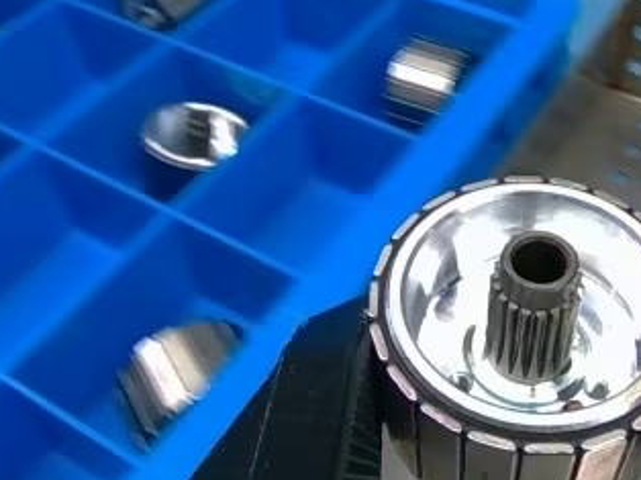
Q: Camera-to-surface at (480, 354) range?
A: 8.7 cm
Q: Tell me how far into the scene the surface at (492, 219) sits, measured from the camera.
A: 9.4 cm
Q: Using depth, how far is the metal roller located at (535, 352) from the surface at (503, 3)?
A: 20.0 cm
